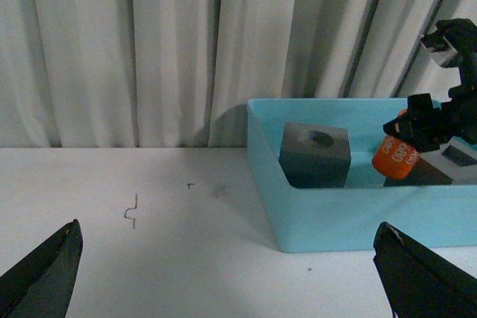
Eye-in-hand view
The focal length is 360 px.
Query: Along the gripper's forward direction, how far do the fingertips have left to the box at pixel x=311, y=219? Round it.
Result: I'd say 23 centimeters.
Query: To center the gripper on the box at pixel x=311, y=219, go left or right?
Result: The box at pixel x=311, y=219? right.
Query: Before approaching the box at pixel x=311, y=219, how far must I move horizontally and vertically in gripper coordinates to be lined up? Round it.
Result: Go 13 centimeters right and 19 centimeters down.
